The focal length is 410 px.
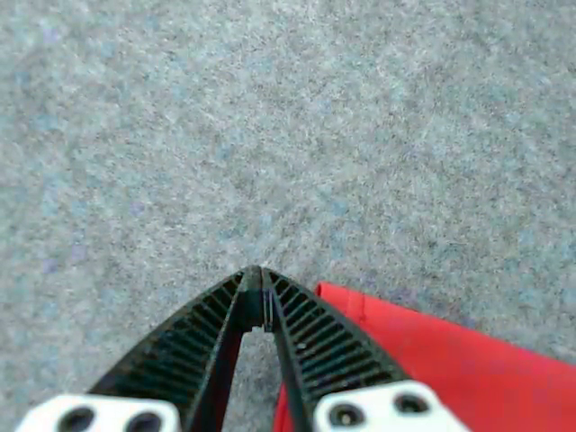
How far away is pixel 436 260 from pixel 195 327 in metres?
0.12

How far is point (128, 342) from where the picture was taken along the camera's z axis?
0.15 metres

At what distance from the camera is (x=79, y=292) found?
0.16 m

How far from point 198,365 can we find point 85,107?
0.434ft

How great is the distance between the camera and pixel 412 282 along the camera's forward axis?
0.17 m

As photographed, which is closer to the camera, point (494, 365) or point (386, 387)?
point (386, 387)

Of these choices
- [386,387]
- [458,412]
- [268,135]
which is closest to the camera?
[386,387]

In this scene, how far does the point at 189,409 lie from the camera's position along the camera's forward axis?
0.08m

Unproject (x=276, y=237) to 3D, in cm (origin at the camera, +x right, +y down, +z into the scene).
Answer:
(0.0, 1.1, 17.1)

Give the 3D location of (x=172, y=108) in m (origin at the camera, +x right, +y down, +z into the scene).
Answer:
(-0.046, -0.044, 0.179)

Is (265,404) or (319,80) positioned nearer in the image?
(265,404)

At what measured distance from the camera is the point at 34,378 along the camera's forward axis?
147 millimetres

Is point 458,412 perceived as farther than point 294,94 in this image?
No

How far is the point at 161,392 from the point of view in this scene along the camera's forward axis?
80mm

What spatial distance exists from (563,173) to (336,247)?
12.0 cm

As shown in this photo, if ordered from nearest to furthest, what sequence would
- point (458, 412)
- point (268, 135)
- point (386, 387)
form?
1. point (386, 387)
2. point (458, 412)
3. point (268, 135)

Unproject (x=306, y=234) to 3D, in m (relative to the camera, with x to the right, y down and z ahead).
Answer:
(0.012, 0.010, 0.172)

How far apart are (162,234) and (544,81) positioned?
0.20m

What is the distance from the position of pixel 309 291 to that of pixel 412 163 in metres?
0.10

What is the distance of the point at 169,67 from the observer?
0.18 metres

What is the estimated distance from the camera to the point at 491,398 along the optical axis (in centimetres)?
15.1

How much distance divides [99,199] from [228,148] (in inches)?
2.23

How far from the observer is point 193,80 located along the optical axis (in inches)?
7.21
